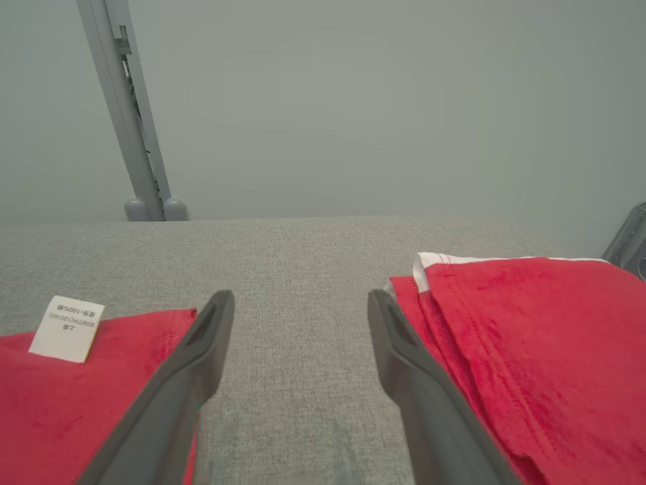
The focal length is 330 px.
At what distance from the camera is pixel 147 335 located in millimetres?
162

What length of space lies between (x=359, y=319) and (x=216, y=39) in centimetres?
46.9

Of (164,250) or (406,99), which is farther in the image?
(406,99)

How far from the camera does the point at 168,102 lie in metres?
0.515

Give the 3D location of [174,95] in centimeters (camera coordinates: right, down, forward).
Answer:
(-22.8, -22.5, 51.1)

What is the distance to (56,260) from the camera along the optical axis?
9.17 inches

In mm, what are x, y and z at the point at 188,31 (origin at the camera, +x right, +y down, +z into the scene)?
(-188, -294, 470)

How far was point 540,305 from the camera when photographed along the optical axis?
0.181 meters

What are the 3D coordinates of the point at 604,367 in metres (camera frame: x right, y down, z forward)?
(0.123, 0.055, 0.148)

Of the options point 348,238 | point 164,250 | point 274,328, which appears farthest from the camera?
point 348,238

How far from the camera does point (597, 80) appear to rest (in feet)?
1.886

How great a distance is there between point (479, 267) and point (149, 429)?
193 millimetres

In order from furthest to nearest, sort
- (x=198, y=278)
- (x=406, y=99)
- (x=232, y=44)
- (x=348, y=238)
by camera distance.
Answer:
(x=406, y=99) → (x=232, y=44) → (x=348, y=238) → (x=198, y=278)

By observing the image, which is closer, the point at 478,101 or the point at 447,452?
the point at 447,452

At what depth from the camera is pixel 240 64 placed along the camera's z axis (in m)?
0.501

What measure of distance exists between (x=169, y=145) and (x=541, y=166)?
661 mm

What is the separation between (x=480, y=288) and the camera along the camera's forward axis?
19.5 centimetres

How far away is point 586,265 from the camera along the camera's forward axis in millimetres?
208

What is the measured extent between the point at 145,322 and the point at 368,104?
495 millimetres

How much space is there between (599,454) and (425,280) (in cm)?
10.9

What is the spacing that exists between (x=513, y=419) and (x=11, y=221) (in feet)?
2.627

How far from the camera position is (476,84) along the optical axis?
55.8 cm

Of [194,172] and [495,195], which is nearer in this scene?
[194,172]
